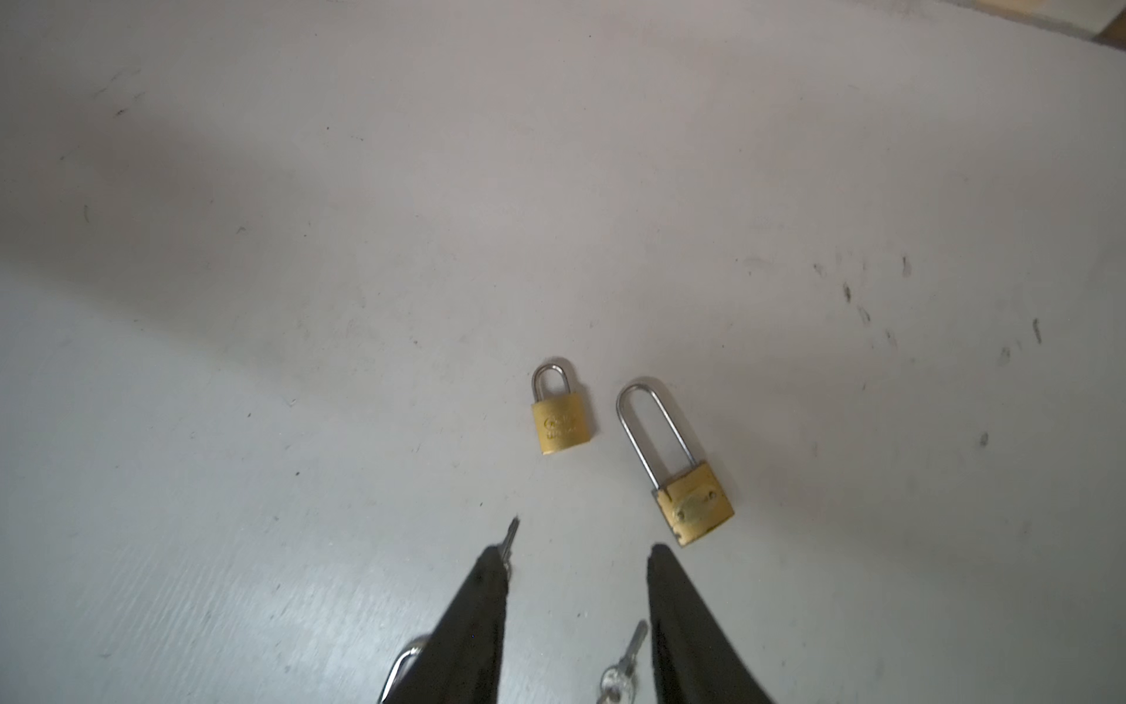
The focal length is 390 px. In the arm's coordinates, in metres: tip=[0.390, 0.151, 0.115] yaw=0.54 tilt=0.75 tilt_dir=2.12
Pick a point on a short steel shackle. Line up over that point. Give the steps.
Short steel shackle: pixel (567, 372)
Where the gripper would land: (574, 513)
Offset right in the image: about -0.003 m
Offset up in the image: about 0.067 m
Image right, in the arm's axes = (cos(yaw), sin(yaw)) = (cos(0.54), sin(0.54)) = (0.858, 0.514)
Image up, in the arm's axes = (-sin(yaw), cos(yaw)) = (-0.514, 0.858)
Move = offset right * image right + offset up * image up = -0.003 * (0.858, 0.514) + 0.067 * (-0.514, 0.858) = (-0.037, 0.056) m
New position = tip + move = (0.390, 0.151) + (-0.037, 0.056) = (0.353, 0.207) m
Distance to move = sqrt((-0.037)^2 + 0.056^2) = 0.067 m
Lined up before the move (within 0.02 m)? 0.067 >= 0.02, so no
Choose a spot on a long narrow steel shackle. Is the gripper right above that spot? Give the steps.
Long narrow steel shackle: pixel (638, 451)
Where the gripper would land: (574, 513)
Offset right in the image: about 0.033 m
Offset up in the image: about 0.028 m
Image right, in the arm's axes = (cos(yaw), sin(yaw)) = (cos(0.54), sin(0.54)) = (0.858, 0.514)
Image up, in the arm's axes = (-sin(yaw), cos(yaw)) = (-0.514, 0.858)
Move = offset right * image right + offset up * image up = 0.033 * (0.858, 0.514) + 0.028 * (-0.514, 0.858) = (0.014, 0.041) m
New position = tip + move = (0.390, 0.151) + (0.014, 0.041) = (0.404, 0.192) m
Distance to move = sqrt(0.014^2 + 0.041^2) = 0.043 m
Lined up (within 0.02 m)? 0.043 >= 0.02, so no
